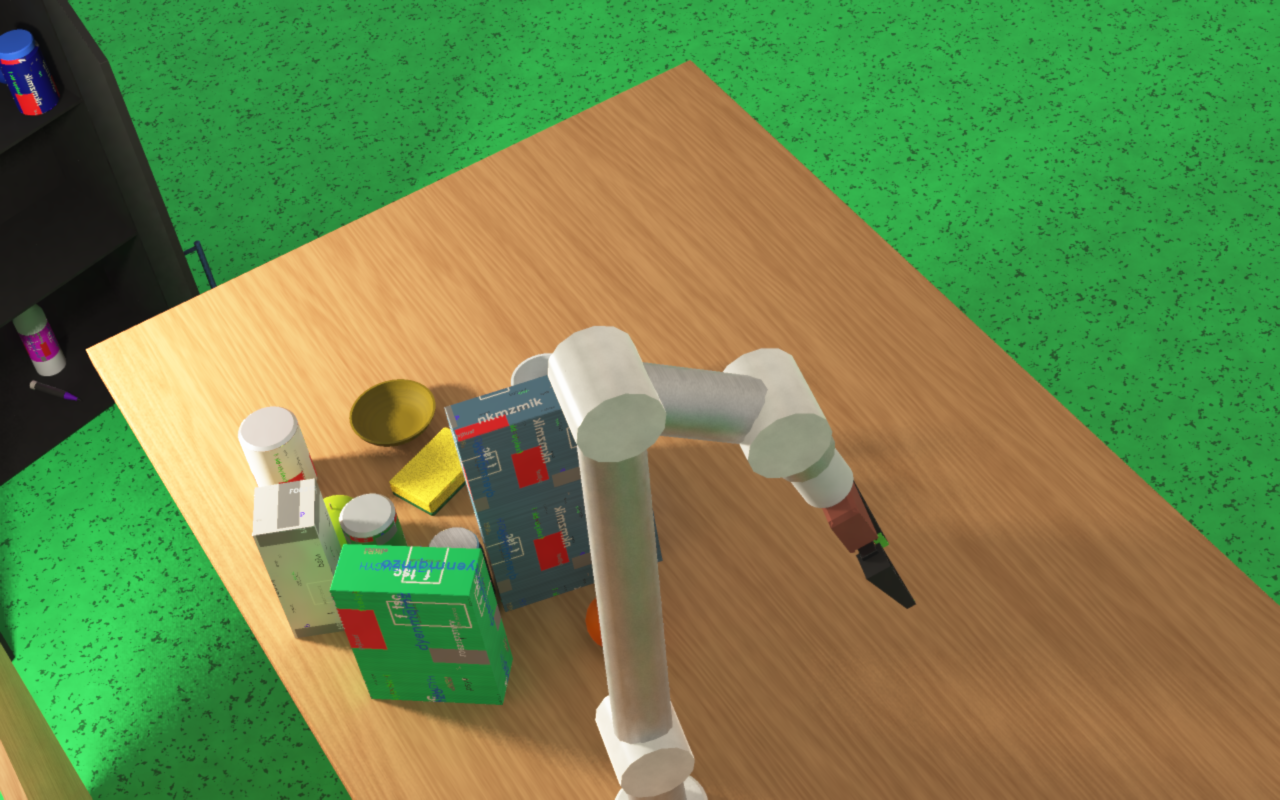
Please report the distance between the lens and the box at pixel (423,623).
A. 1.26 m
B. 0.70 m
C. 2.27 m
C
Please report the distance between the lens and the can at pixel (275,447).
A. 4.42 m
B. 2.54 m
B
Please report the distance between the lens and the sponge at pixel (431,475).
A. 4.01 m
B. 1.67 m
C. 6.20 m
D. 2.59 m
D
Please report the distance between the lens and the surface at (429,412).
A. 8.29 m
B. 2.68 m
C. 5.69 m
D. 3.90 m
B
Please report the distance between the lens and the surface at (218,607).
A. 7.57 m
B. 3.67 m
B
